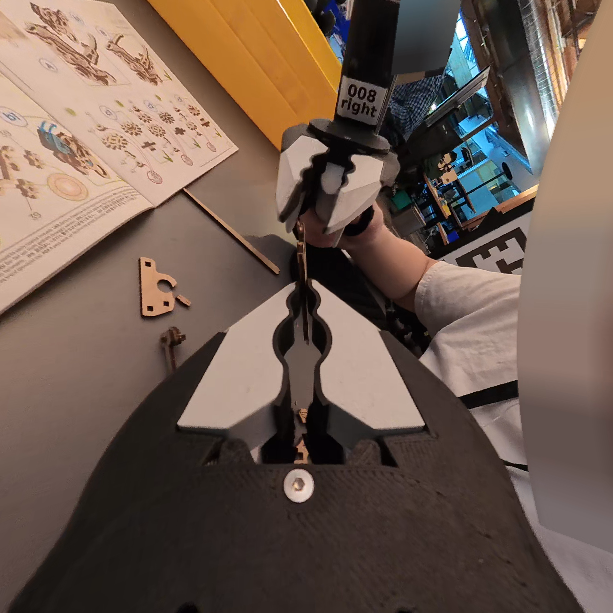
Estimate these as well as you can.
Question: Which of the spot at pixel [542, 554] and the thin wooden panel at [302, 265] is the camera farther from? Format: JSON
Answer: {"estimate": "thin wooden panel at [302, 265]"}

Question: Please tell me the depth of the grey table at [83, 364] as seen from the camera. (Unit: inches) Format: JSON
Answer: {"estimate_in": 4.7}

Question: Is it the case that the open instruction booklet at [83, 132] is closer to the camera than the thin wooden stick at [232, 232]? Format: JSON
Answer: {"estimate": true}

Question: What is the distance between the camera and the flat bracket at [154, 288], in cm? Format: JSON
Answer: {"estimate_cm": 15.4}

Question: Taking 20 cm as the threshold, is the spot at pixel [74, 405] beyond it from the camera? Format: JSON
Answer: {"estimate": false}

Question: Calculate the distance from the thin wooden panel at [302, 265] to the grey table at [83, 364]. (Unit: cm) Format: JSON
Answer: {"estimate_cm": 11.1}

